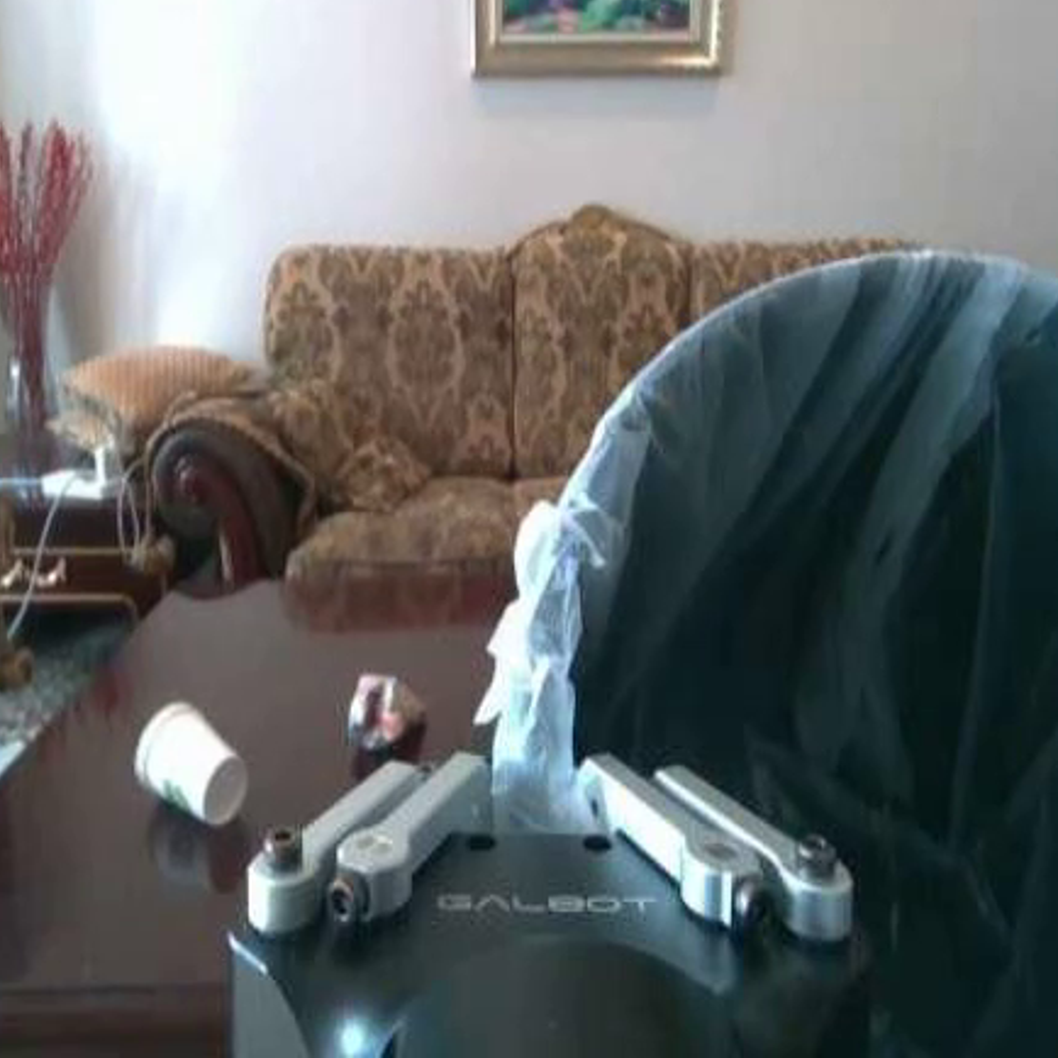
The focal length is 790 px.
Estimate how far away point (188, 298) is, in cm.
264.8
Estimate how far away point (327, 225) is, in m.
2.61
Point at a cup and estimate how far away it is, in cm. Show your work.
Position in the image: (186, 764)
Endpoints: (144, 728), (241, 801)
Size in pixels = √((241 − 144)² + (801 − 728)²) = 121 px
Real size ≈ 11.6 cm
Depth = focal length × real size ÷ size in pixels = 790 × 11.6 ÷ 121 = 75.7 cm
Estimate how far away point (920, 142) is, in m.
2.57
